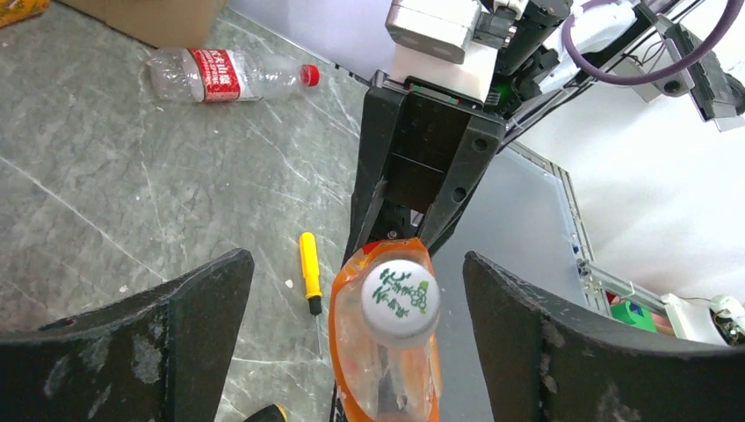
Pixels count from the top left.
the bottle seen at (198, 75) left or right of hand: Left.
